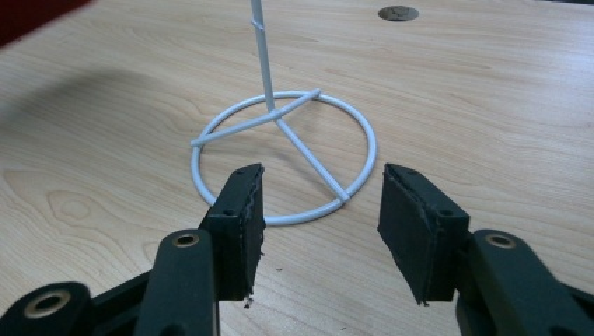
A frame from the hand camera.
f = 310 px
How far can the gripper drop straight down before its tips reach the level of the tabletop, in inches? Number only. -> 2.6
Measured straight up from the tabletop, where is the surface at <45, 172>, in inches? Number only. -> 0.0
